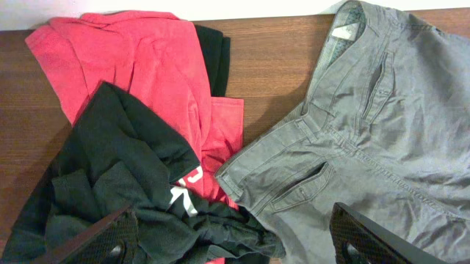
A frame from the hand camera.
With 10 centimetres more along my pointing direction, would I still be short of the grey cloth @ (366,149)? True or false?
True
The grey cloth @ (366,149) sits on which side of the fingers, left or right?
Right
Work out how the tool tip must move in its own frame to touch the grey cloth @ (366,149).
Right by 22.4 centimetres / down by 13.4 centimetres / forward by 28.3 centimetres
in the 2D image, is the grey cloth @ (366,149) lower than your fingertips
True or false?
False
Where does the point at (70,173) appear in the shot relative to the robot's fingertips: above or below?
Above
